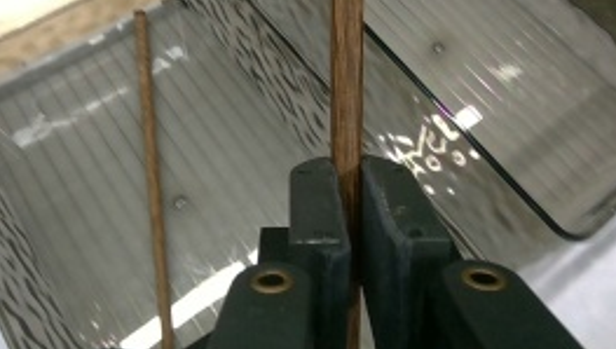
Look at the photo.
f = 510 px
Along the camera's viewing axis, the point at (29, 202) is 10.6 inches out.
Between the brown wooden chopstick at (347, 24) and the point at (324, 19), the more distant from the lens is the point at (324, 19).
Looking through the camera, the point at (125, 78) is about 11.9 inches away.
Of the point at (5, 137) and the point at (443, 26), the lower depth value goes to the point at (5, 137).
The distance from the camera to the point at (71, 240) is 10.3 inches.
